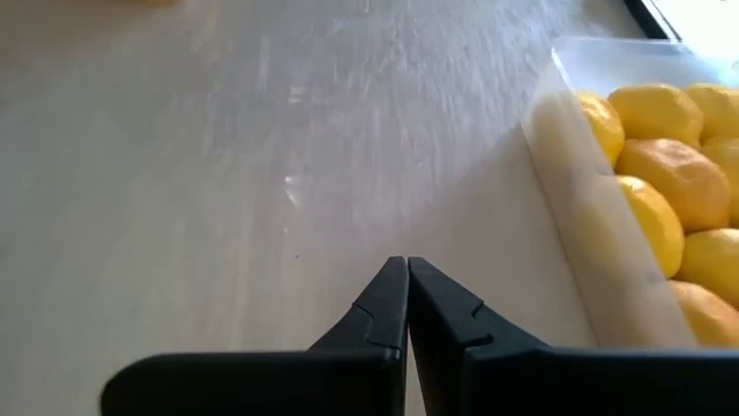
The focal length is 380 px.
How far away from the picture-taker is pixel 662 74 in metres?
0.291

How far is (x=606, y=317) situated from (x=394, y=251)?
0.415 feet

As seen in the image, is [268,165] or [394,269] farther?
[268,165]

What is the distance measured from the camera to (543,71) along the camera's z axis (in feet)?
0.867

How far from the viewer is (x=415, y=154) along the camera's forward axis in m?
0.279

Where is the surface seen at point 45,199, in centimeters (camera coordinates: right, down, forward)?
(-20.4, -0.6, 22.8)

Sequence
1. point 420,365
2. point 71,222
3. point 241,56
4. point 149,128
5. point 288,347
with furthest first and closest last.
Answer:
point 241,56
point 149,128
point 71,222
point 288,347
point 420,365

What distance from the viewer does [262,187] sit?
249mm

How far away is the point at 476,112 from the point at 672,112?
135mm

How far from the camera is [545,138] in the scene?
0.267 meters

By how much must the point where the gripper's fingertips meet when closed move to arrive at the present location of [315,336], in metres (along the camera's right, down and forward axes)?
(-0.044, 0.052, 0.097)

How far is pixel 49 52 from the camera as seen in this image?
288 millimetres

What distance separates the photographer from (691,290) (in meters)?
0.192

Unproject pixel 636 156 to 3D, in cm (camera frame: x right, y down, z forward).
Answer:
(17.4, -3.5, 24.7)

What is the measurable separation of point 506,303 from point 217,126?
23.2 cm

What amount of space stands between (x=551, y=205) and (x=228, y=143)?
23.3 cm

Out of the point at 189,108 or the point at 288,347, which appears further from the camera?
the point at 189,108

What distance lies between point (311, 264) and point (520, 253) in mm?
136

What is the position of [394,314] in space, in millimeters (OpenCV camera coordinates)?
(3, 20, 70)

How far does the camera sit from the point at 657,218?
210mm

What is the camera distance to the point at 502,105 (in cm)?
31.5

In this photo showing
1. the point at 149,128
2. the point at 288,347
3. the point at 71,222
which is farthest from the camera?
the point at 149,128

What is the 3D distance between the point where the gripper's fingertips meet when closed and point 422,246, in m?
0.133

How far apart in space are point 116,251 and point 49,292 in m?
0.037

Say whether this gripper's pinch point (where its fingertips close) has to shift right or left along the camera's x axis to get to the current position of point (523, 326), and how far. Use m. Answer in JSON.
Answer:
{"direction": "right", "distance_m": 0.078}

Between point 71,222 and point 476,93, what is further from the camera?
point 476,93

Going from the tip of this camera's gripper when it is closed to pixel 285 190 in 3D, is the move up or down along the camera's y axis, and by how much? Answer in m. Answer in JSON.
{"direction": "up", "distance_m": 0.031}
